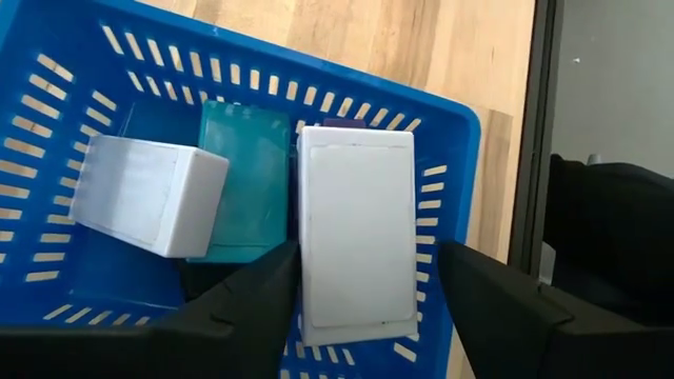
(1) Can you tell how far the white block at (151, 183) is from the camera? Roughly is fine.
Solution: 11 cm.
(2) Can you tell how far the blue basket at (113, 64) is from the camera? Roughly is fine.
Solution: 13 cm.
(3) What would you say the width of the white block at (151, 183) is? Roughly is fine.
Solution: 3 cm.
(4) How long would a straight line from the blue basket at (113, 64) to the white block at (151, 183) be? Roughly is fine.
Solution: 6 cm.
